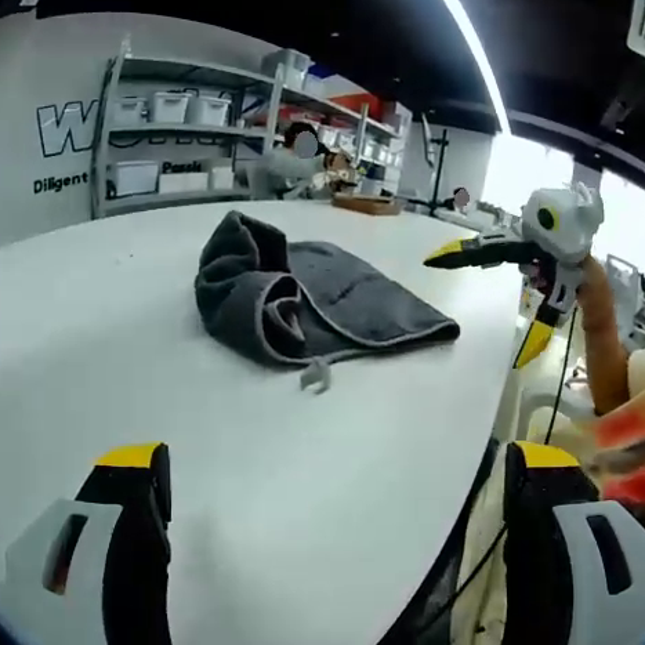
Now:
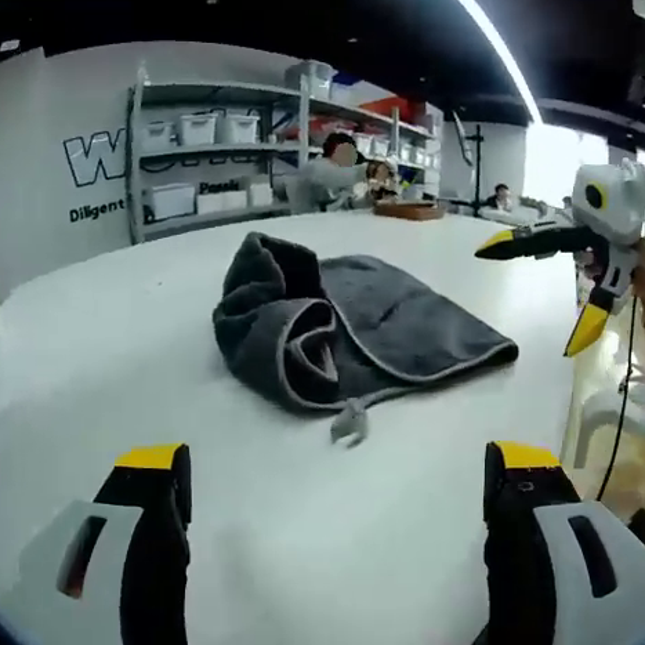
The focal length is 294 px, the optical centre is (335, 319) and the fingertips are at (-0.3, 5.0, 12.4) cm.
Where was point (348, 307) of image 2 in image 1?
[310, 284]
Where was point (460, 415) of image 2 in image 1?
[410, 376]
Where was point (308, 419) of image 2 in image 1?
[279, 371]
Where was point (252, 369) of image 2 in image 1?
[230, 328]
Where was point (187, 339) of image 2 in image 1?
[164, 306]
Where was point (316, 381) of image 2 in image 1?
[288, 339]
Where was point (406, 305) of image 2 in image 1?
[362, 286]
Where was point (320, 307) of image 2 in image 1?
[289, 280]
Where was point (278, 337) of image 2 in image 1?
[256, 300]
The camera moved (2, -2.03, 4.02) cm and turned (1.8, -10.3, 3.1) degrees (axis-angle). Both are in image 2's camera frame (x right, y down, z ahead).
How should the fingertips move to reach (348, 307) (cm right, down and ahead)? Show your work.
Match in image 1: (310, 284)
Lens distortion: small
With the camera's turn undone = (310, 284) rotated by (-1.8, 10.3, -3.1) degrees = (361, 293)
Shift in y = 293 - 307 = -14 px
Pixels from centre = 293 - 319 = -26 px
Depth = (focal length * move down - pixels from centre * move ahead) / shift = (294 * (-2.03) - (-26) * 4.02) / (-14) = (-596.82 - (-104.52)) / (-14) = -492.3 / (-14) = 35.2 cm
Right of the camera = (x - centre x) * depth / focal length = (348 - 335) * 35.2 / 294 = 1.6 cm
Down from the camera = (y - centre y) * depth / focal length = (307 - 319) * 35.2 / 294 = -1.4 cm
Offset = (right, down, depth) - fingertips = (1.6, -1.4, 35.2) - (-0.3, 5.0, 12.4) = (1.9, -6.4, 22.8) cm
Is that point where the fingertips would close? no
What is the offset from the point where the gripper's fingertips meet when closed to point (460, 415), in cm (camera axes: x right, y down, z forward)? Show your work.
Match in image 1: (410, 376)
Lens distortion: too large to triangulate
Depth: about 21.1 cm
Right of the camera: about 10.0 cm
Down from the camera: about 7.7 cm
Offset = (right, down, depth) - fingertips = (10.0, 7.7, 21.1) - (-0.3, 5.0, 12.4) = (10.3, 2.7, 8.7) cm
Is that point where the fingertips would close? no
